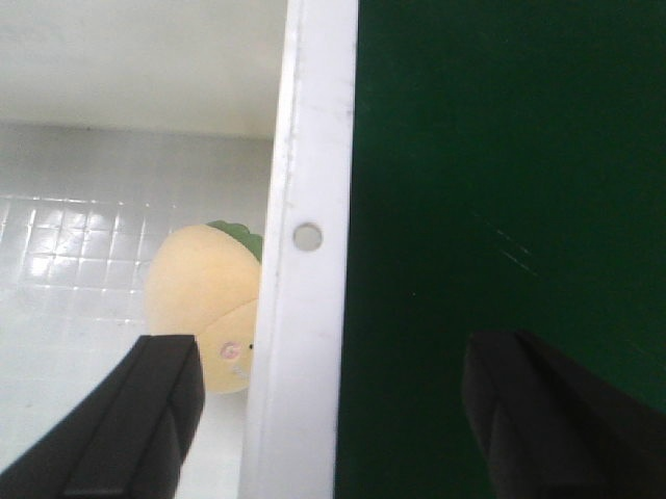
[request] what's the gap in depth from the spot at 341,17 to the spot at 68,54
No need to be exact.
[reply] 13 centimetres
[request] what's the gap in depth from the yellow-orange fruit plush at 204,300 to the spot at 565,336
No need to be exact.
[reply] 5 centimetres
[request] what's the gap in depth from the spot at 137,412 to the spot at 415,121
No need to be exact.
[reply] 25 centimetres
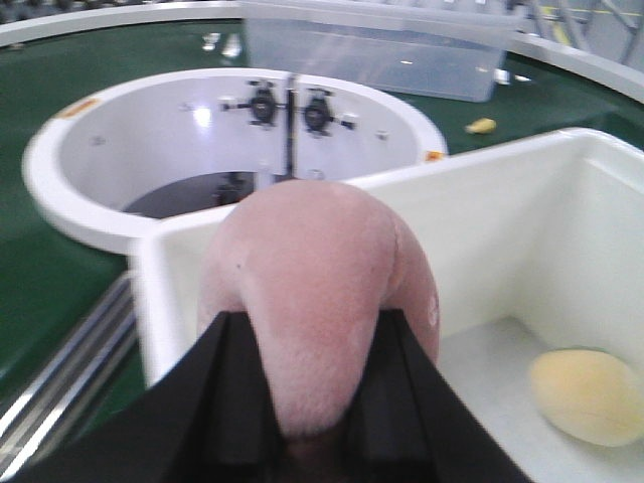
[request] what's the gap in depth from the brown-pink plush ball at 312,272 to the yellow-orange plush ball at 589,394
No need to be exact.
[reply] 29 centimetres
[request] what's the gap in depth from the spot at 443,64 to the spot at 104,36
No need to be exact.
[reply] 34 centimetres
[request] what's the gap in depth from the spot at 550,459 to the spot at 347,100
No need to be exact.
[reply] 60 centimetres
